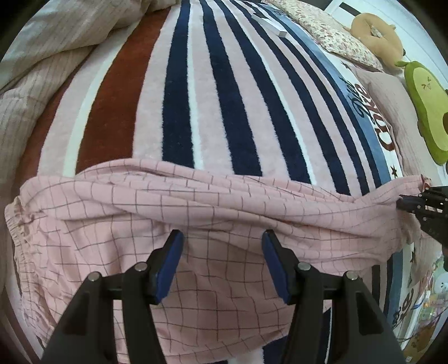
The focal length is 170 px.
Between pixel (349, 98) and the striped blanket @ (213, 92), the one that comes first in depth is the striped blanket @ (213, 92).
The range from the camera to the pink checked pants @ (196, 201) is 12.2 cm.
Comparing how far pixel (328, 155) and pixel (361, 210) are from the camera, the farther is pixel (328, 155).
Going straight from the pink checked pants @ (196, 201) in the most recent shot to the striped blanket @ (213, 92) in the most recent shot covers 16.1 cm.
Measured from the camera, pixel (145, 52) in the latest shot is 21.4 cm away.
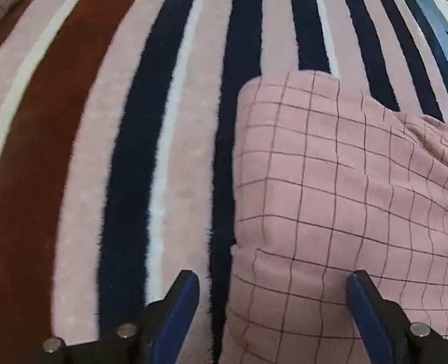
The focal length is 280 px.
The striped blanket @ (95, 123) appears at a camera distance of 18.9 cm.
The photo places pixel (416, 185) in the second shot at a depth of 14.1 cm.
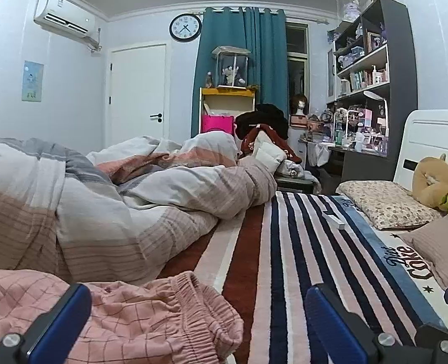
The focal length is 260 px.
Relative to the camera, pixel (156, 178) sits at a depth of 71.9 cm.
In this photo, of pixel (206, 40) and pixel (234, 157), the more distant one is pixel (206, 40).
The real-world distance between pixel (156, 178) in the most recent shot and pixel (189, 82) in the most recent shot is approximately 266.5 cm.
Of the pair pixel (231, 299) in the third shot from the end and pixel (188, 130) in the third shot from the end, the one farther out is pixel (188, 130) in the third shot from the end.
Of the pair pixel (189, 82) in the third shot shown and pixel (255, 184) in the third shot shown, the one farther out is pixel (189, 82) in the third shot shown.
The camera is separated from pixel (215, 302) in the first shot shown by 11.9 cm.
